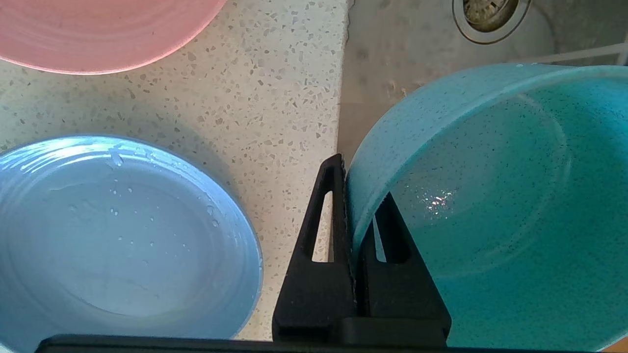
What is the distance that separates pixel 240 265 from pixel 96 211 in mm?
113

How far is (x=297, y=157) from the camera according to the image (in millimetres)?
247

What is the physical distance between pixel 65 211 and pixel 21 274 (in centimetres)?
5.8

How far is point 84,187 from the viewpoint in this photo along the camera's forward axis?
220 mm

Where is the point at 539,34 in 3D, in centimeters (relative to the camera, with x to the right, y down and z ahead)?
(33.1, -22.1, 46.6)

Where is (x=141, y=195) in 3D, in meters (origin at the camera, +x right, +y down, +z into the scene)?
(-0.128, 0.009, 0.231)

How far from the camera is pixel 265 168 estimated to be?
9.66 inches

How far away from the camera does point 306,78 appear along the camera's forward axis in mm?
228

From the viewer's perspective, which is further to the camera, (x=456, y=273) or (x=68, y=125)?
(x=68, y=125)

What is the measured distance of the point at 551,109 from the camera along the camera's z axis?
4.84 inches

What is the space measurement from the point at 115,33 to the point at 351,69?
1.011ft

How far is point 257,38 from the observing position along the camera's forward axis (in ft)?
0.70

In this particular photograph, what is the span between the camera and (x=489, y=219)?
0.15 metres

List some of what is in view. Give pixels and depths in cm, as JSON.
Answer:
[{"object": "teal bowl", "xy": [490, 211], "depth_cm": 15.2}]

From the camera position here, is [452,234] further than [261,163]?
No

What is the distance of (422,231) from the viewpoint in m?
0.16

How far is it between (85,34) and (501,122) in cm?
22.3

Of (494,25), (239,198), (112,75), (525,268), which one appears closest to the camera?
(525,268)
